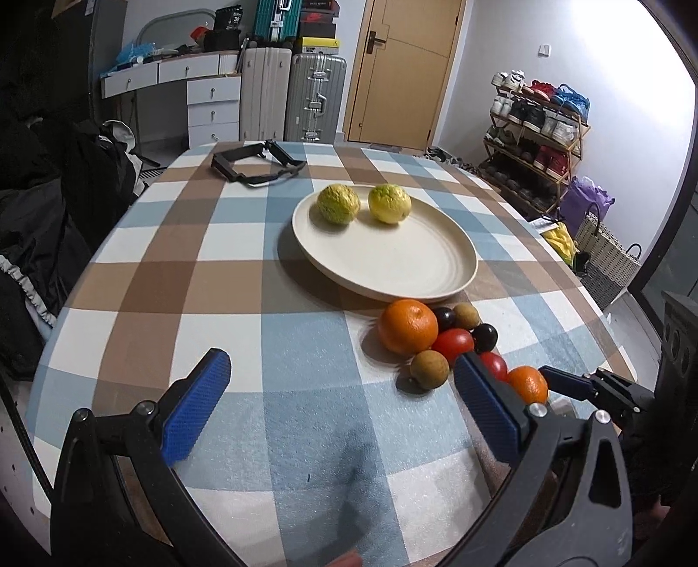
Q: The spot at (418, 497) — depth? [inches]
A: 4.4 inches
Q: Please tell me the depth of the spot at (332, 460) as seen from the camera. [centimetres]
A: 12.8 centimetres
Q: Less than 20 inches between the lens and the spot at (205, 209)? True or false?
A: true
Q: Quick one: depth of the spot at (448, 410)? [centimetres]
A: 16.0 centimetres
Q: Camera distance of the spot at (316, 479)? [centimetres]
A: 11.8 centimetres
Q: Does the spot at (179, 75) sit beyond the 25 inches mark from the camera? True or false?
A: true
